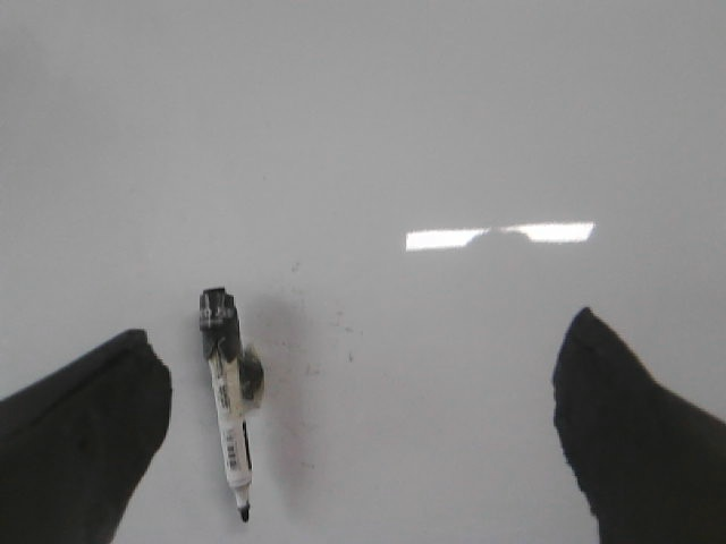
The uncapped marker @ (228, 397) is at a depth of 32.3 cm.
Point (53, 224) is at a depth of 35.2 cm.
Point (668, 241) is at a depth of 34.7 cm.
Point (318, 315) is at a depth of 34.9 cm.
Point (150, 100) is at a depth of 35.5 cm.
Point (128, 390) is at a depth of 9.0 cm.
Seen from the camera, point (301, 152) lies at a depth of 35.3 cm.
